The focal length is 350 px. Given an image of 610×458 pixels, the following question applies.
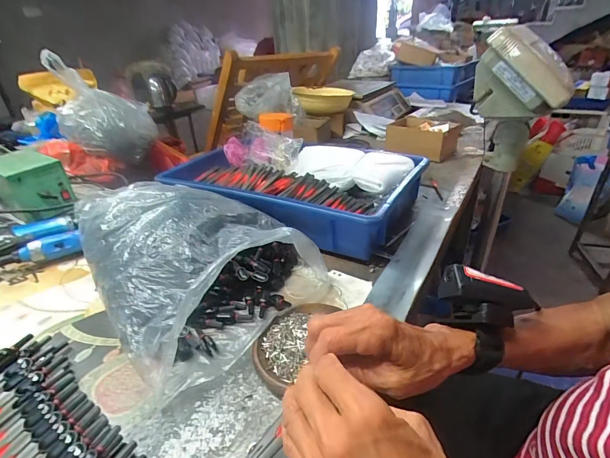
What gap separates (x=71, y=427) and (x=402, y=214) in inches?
19.77

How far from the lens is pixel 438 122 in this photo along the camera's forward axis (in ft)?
2.835

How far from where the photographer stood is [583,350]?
30.6 cm

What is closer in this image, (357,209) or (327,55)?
(357,209)

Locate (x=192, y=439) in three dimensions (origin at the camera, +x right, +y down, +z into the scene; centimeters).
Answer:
(-9.5, 17.7, 29.1)

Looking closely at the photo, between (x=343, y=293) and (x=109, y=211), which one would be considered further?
(x=109, y=211)

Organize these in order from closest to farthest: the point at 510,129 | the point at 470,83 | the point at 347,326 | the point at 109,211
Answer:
1. the point at 347,326
2. the point at 109,211
3. the point at 510,129
4. the point at 470,83

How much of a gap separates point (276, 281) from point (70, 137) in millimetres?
766

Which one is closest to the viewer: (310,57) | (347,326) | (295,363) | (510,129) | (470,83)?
(347,326)

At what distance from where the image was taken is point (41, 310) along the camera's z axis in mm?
436

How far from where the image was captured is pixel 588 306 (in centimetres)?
32.2

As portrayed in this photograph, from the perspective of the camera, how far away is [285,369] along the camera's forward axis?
12.77 inches

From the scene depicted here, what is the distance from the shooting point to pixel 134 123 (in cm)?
90.2

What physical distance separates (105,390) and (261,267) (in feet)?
0.688

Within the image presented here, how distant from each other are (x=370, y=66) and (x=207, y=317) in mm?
1414

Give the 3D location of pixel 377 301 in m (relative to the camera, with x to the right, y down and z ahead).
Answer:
(0.086, 0.087, 0.415)

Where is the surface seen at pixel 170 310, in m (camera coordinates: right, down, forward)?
(-0.147, 0.089, 0.379)

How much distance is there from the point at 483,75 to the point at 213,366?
627mm

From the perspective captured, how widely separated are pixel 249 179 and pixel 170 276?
25.5 centimetres

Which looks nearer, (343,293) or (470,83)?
(343,293)

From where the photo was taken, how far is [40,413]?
287mm

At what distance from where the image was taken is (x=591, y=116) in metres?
2.066

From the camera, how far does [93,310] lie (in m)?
0.434
